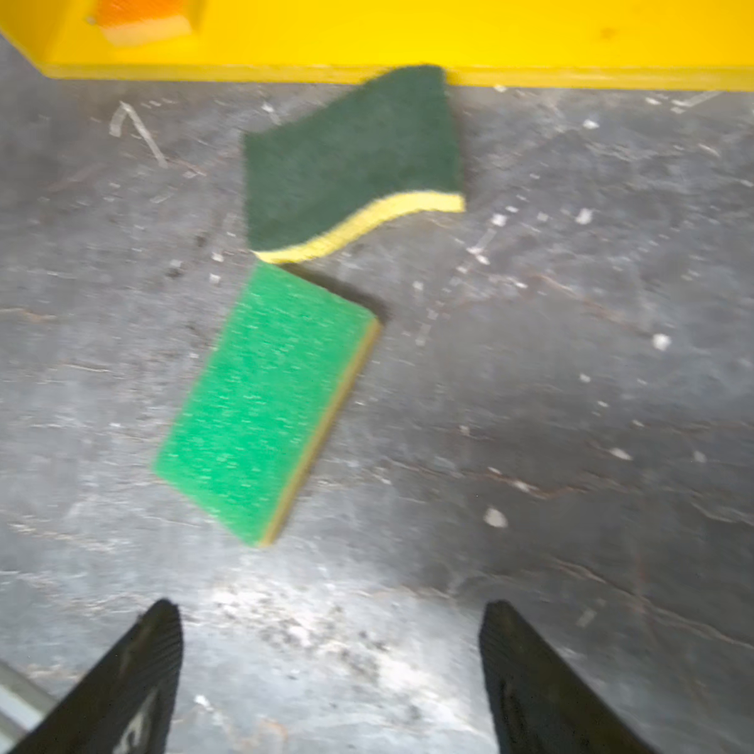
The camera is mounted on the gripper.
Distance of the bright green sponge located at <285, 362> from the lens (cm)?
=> It's about 20.2cm away.
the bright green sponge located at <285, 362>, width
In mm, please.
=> About 69mm.
